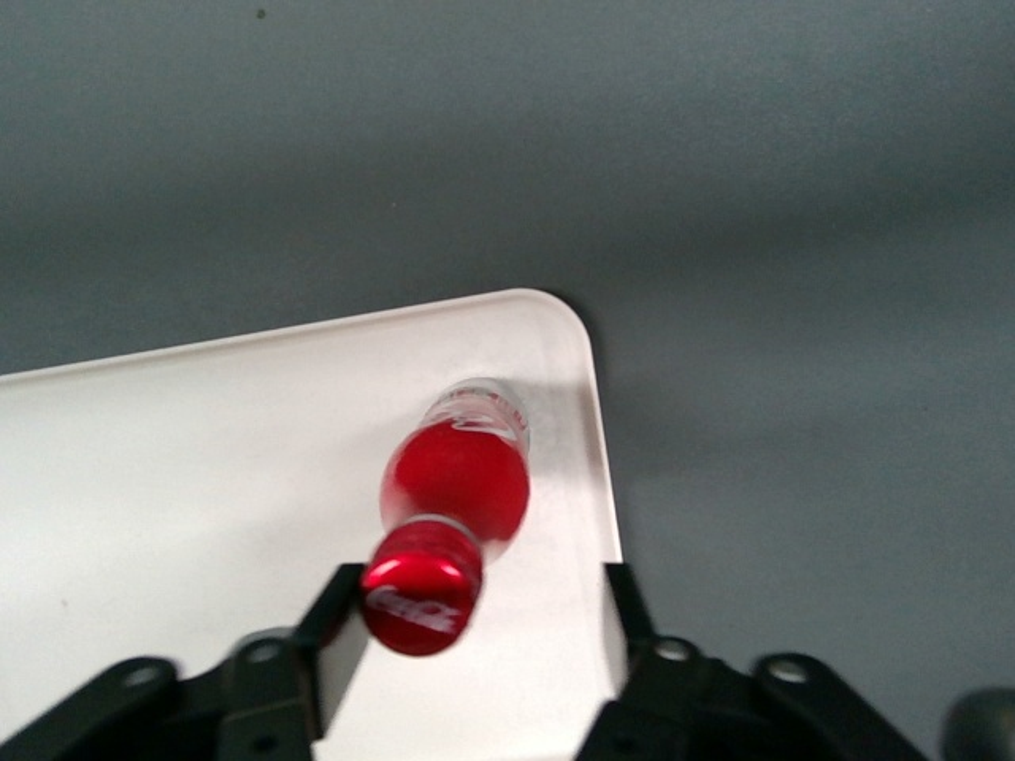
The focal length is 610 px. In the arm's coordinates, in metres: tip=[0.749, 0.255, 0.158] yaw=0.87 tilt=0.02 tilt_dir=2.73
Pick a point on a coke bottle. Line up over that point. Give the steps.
Coke bottle: at (455, 484)
Where the gripper would land: (476, 590)
Gap right in the picture ≈ -0.006 m
Gap up in the picture ≈ 0.021 m
Picture right, in the arm's axes = (cos(yaw), sin(yaw)) = (cos(0.87), sin(0.87)) = (0.645, 0.764)
Picture up, in the arm's axes = (-sin(yaw), cos(yaw)) = (-0.764, 0.645)
Move = gap right × picture right + gap up × picture up = -0.006 × (0.645, 0.764) + 0.021 × (-0.764, 0.645) = (-0.020, 0.009) m
Target = tip + move = (0.749, 0.255) + (-0.020, 0.009) = (0.729, 0.264) m
Distance to move = √((-0.020)² + 0.009²) = 0.022 m
Already lined up (within 0.02 m)? 0.022 ≥ 0.02, so no
